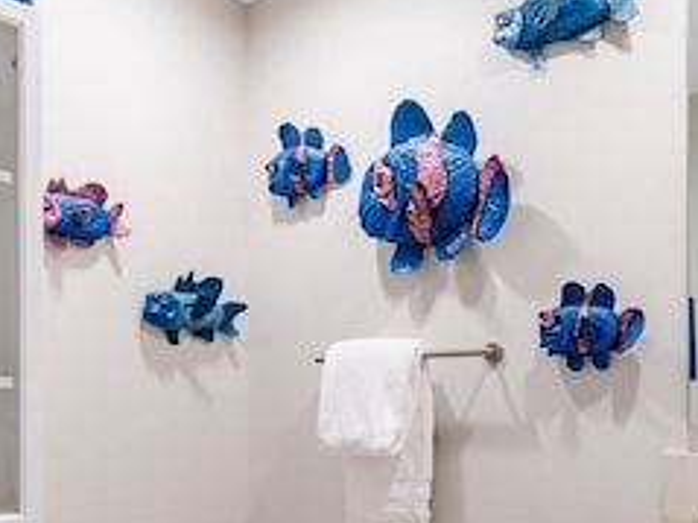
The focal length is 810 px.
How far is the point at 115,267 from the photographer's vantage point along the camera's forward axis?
82.3 inches

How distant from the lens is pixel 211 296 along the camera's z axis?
7.36 feet

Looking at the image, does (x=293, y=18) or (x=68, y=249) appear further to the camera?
(x=293, y=18)

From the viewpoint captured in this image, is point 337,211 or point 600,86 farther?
point 337,211

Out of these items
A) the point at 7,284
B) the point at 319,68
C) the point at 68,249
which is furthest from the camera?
the point at 319,68

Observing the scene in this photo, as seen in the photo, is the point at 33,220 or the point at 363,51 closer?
the point at 33,220

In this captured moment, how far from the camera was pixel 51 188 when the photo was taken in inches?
77.6

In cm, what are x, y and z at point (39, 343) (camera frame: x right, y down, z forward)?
(-60, 17, 160)

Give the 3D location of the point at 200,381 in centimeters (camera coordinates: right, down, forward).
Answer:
(-41, 34, 225)

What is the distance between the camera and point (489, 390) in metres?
1.90

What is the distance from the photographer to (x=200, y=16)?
244 cm

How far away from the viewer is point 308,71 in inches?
94.2

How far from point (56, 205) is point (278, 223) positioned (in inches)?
25.0

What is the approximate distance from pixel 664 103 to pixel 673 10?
0.62ft

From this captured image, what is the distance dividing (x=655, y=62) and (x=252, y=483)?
151 centimetres

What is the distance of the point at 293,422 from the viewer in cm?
226

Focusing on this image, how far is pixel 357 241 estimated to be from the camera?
2191mm

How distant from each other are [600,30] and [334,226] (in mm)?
810

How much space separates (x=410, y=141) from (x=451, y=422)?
2.30 feet

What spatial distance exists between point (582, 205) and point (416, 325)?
1.64 feet

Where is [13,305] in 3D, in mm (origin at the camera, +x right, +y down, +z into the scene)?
(-639, 94, 1597)

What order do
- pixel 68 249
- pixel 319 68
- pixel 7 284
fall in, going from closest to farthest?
pixel 7 284 → pixel 68 249 → pixel 319 68

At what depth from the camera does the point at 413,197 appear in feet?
6.46
